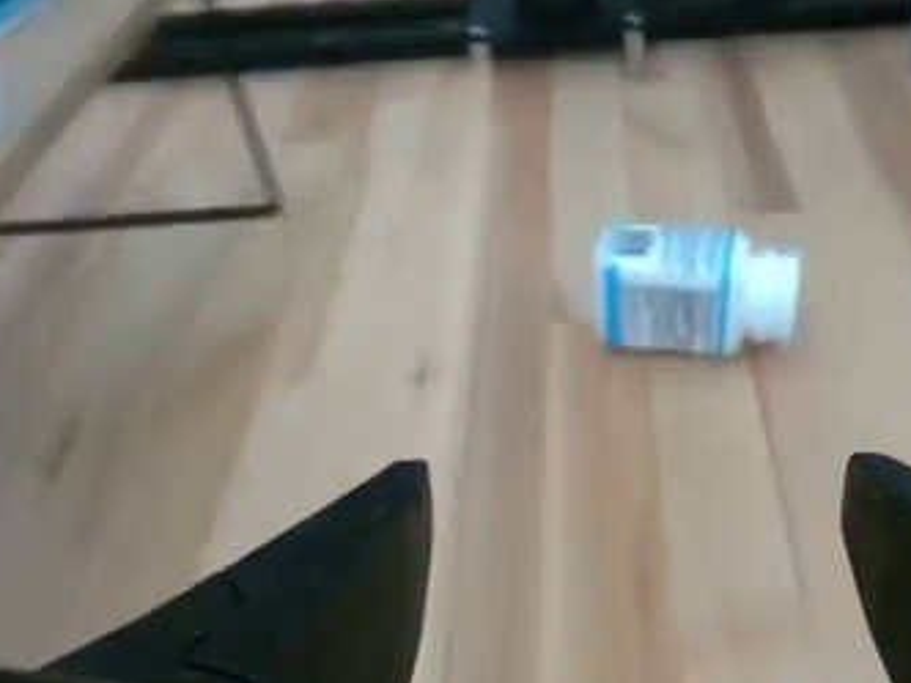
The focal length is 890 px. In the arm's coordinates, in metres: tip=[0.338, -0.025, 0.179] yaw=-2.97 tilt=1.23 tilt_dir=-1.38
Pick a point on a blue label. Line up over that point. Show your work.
Blue label: pixel (692, 289)
Where the gripper would land: below the image
Gap right in the image ≈ 0.038 m
Gap up in the image ≈ 0.224 m
Image right, in the arm's axes = (cos(yaw), sin(yaw)) = (cos(-2.97), sin(-2.97)) = (-0.985, -0.171)
Image up, in the arm's axes = (-sin(yaw), cos(yaw)) = (0.171, -0.985)
Move = gap right * image right + gap up * image up = 0.038 * (-0.985, -0.171) + 0.224 * (0.171, -0.985) = (0.001, -0.227) m
Target = tip + move = (0.338, -0.025) + (0.001, -0.227) = (0.339, -0.252) m
Length of the move = sqrt(0.001^2 + (-0.227)^2) = 0.227 m
Lined up before the move (within 0.02 m)? 0.227 >= 0.02, so no
